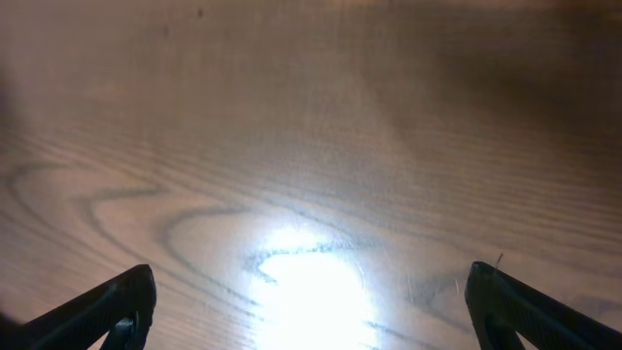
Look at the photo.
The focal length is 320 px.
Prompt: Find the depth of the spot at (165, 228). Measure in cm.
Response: Approx. 29.4 centimeters.

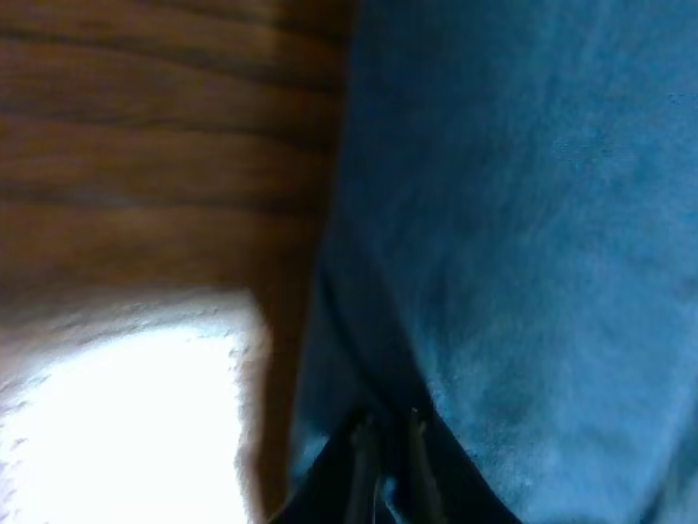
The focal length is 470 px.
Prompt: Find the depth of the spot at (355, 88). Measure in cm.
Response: Approx. 10.8 centimeters.

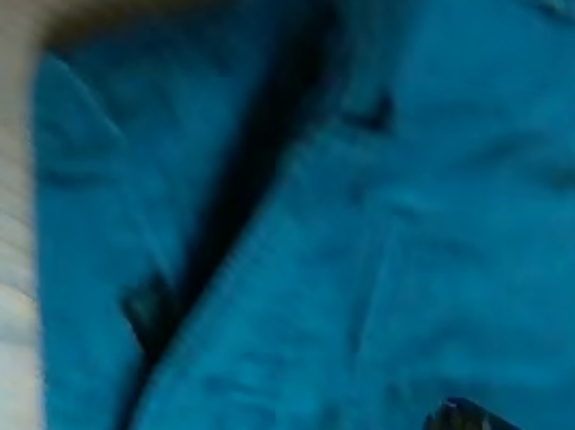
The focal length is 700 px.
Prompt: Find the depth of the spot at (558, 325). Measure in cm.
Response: Approx. 33.9 centimeters.

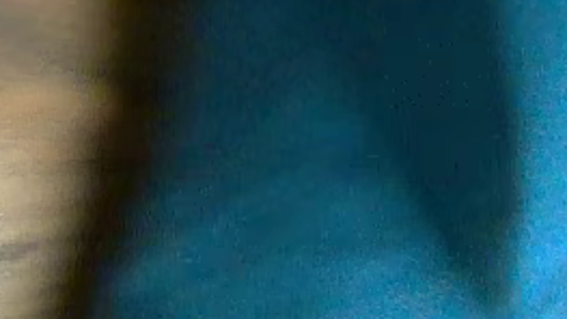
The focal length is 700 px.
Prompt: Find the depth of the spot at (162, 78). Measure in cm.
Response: Approx. 13.1 centimeters.

